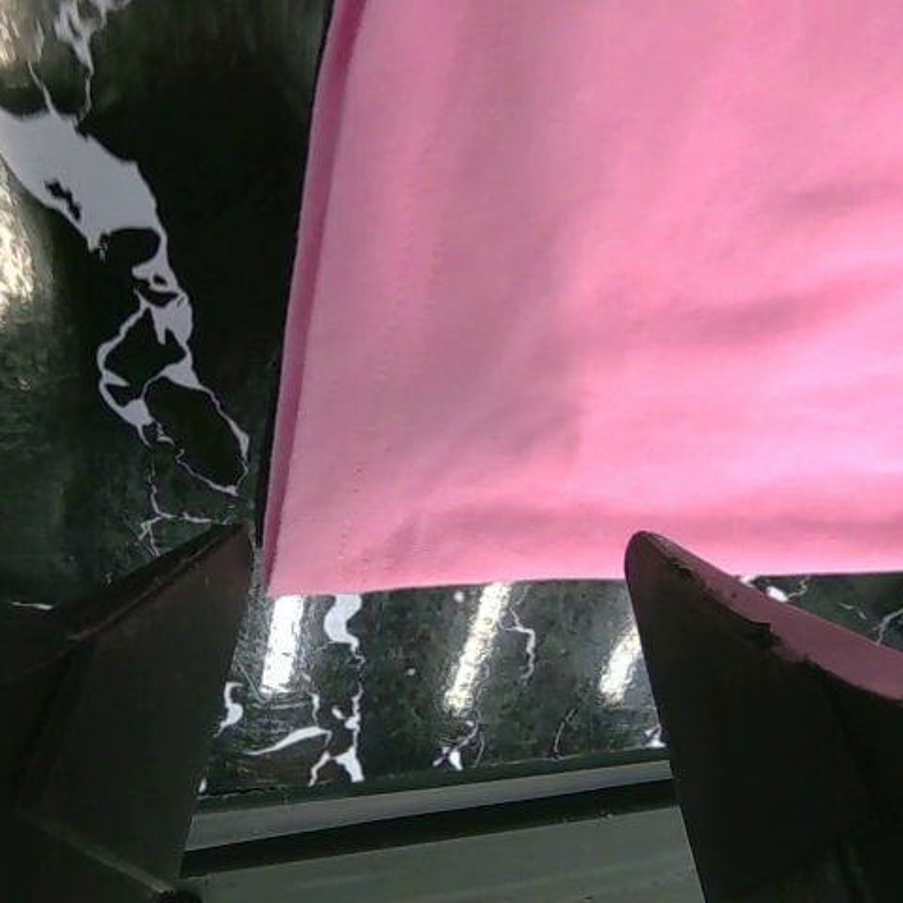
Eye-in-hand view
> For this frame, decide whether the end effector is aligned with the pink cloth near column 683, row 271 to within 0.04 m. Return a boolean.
false
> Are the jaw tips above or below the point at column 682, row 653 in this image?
above
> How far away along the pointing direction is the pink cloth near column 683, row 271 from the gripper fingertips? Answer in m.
0.046
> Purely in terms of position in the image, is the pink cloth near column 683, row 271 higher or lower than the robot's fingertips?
higher
